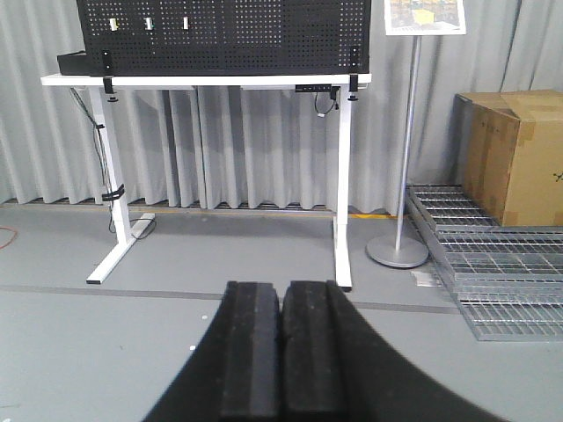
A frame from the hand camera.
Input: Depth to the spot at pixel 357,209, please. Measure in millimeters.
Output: Roughly 2469 mm.
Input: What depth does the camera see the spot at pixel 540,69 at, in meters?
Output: Roughly 2.210 m.
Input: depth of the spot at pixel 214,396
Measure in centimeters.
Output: Roughly 7.3 cm.
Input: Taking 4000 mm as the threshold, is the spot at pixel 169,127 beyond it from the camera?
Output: No.
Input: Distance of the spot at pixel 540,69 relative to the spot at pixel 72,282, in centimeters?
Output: Roughly 243.1 cm.
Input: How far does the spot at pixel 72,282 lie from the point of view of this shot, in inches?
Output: Roughly 72.5 in.
